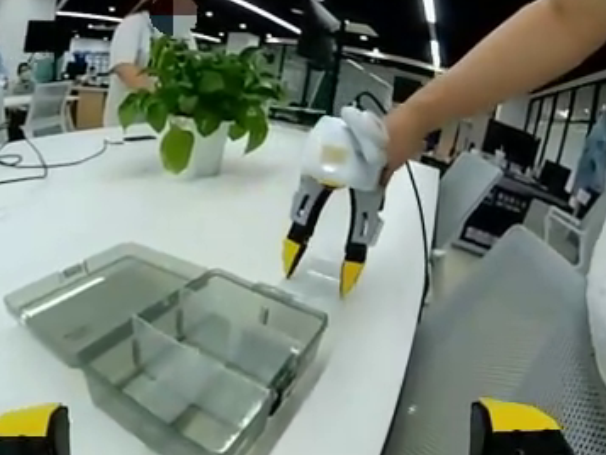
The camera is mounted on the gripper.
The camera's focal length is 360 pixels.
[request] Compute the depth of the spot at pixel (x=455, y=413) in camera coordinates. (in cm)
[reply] roughly 22.4 centimeters
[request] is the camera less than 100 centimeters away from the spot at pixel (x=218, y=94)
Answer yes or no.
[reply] yes
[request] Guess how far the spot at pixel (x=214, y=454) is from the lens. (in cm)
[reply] roughly 15.1 centimeters
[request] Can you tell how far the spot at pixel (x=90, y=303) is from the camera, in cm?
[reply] roughly 26.5 centimeters
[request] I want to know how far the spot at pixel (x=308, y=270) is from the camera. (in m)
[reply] roughly 0.463 meters
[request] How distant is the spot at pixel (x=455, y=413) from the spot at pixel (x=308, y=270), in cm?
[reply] roughly 27.5 centimeters
